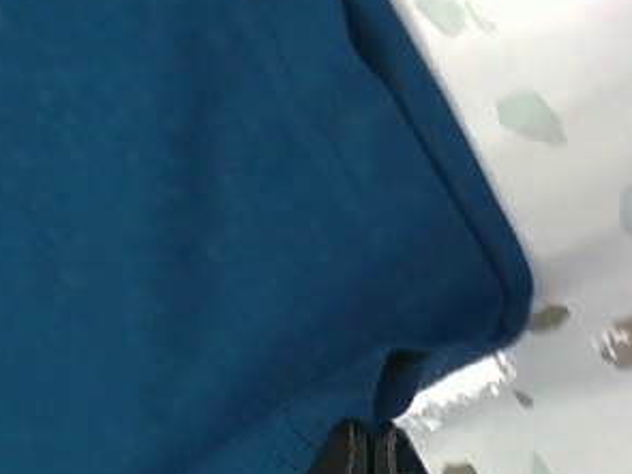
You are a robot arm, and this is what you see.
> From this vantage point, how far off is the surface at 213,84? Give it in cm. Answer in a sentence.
The distance between the lens and the surface at 213,84 is 20 cm.
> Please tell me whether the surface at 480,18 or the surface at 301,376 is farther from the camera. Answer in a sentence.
Comparing how far the surface at 480,18 and the surface at 301,376 are from the camera, the farther is the surface at 301,376.
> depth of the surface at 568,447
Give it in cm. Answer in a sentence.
The distance from the camera to the surface at 568,447 is 19 cm.
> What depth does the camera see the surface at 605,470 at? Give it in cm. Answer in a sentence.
From the lens, the surface at 605,470 is about 19 cm away.
